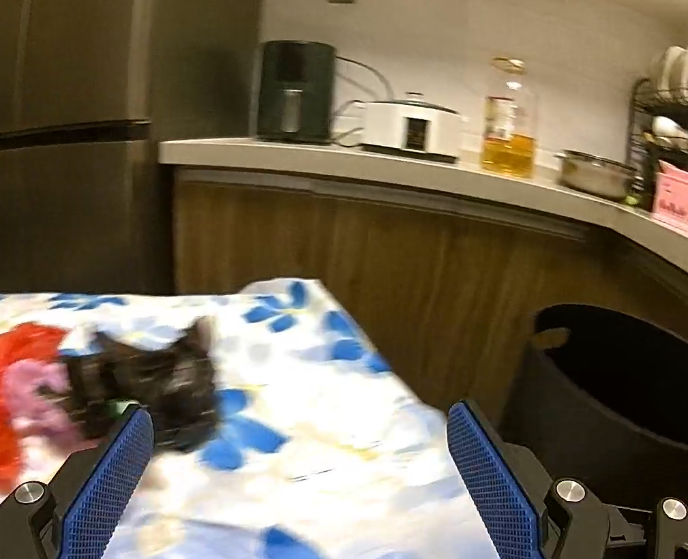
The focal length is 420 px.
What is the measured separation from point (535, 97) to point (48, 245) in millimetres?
1337

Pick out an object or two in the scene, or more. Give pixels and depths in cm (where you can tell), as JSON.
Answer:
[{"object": "flowered tablecloth", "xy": [306, 547], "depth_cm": 17.7}, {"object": "black trash bin", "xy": [633, 403], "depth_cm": 34.6}, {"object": "pink scrap", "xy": [33, 390]}, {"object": "crumpled black bag", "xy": [156, 383], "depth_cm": 19.8}]

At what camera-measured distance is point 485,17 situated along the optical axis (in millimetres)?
1110

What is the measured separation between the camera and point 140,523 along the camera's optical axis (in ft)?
0.532

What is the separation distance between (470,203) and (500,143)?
0.383 m

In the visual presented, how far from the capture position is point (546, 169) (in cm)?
123.1

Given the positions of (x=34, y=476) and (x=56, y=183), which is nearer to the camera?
(x=34, y=476)

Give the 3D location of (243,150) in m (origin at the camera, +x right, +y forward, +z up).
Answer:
(-0.202, 0.805, 0.265)

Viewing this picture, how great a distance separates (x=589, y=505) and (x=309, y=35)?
4.716ft

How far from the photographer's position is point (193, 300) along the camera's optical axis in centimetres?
46.4

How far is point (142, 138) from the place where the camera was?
0.750m

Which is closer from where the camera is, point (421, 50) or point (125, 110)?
point (125, 110)

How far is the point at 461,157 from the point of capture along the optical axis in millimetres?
1174

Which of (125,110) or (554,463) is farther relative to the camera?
(125,110)

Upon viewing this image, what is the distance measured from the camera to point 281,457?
0.789 feet

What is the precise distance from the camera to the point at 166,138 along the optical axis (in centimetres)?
83.5

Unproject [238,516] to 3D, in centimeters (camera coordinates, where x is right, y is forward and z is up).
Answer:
(-5.2, 18.5, -12.3)

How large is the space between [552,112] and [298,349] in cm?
125.1
